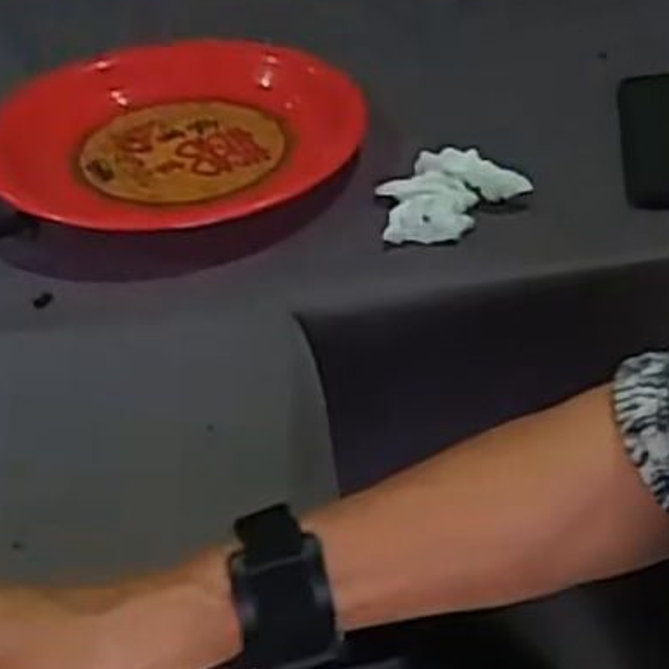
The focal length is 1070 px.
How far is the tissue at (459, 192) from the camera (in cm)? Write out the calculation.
Edge pixels: (384, 242), (503, 166)
Physical span ≈ 9.1 cm
Span in pixels = √((503 - 384)² + (242 - 166)²) = 141 px
Distance from the camera = focal length × physical span / span in pixels = 1070 × 9.1 / 141 = 69.1 cm
